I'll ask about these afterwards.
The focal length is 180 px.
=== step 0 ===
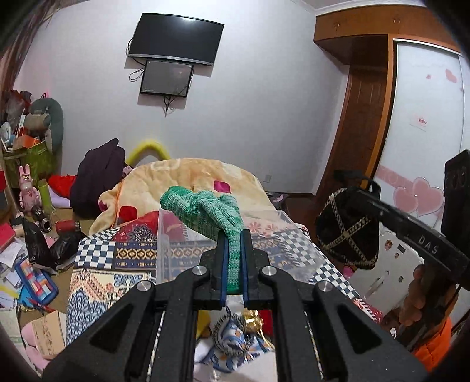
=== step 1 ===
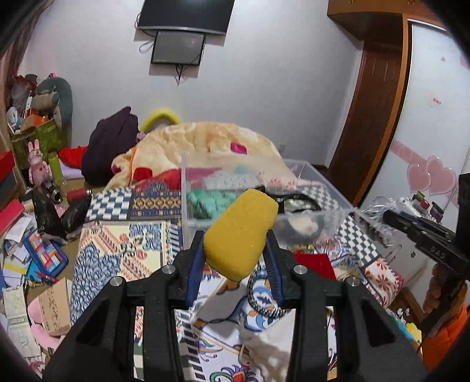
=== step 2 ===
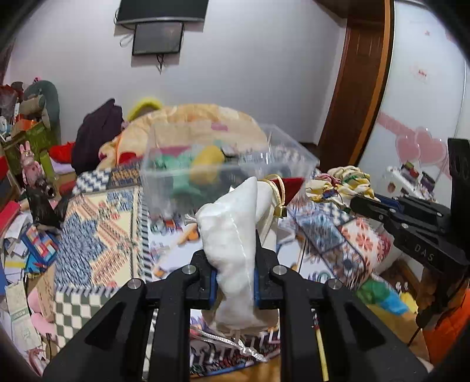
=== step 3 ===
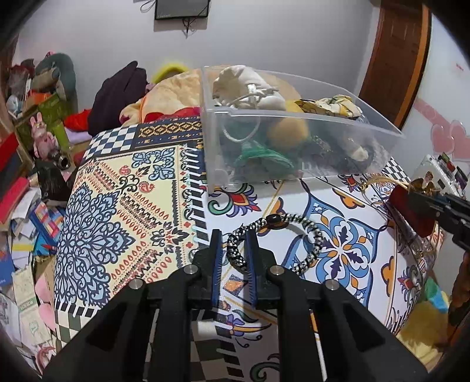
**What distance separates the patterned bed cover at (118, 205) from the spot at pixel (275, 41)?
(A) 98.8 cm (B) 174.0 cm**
B

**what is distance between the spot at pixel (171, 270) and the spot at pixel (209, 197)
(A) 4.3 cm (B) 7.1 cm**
B

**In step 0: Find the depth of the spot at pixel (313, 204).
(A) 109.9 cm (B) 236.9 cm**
B

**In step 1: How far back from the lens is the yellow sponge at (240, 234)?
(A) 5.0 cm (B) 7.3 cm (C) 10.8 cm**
C

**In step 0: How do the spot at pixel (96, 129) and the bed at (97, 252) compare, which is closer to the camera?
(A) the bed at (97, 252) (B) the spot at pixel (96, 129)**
A

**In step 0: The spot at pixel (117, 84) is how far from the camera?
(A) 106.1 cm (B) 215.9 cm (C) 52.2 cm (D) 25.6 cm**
A

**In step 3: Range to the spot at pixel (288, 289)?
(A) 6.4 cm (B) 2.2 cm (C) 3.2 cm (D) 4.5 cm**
A

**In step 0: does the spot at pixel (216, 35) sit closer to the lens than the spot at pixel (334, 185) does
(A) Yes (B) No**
A

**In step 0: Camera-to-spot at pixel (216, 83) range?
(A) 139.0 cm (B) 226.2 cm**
A

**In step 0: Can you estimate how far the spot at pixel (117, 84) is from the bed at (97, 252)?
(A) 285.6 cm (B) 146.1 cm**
B

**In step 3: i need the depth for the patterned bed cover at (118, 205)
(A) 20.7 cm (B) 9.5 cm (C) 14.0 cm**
C

